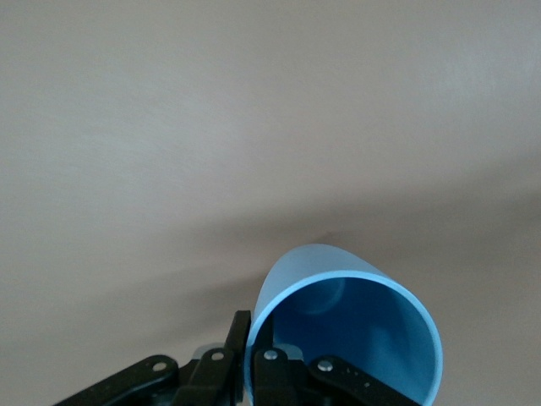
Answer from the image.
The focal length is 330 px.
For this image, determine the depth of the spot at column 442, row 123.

About 28.7 cm.

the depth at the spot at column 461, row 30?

About 28.0 cm.

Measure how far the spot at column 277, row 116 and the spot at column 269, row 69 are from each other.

About 3.9 cm.

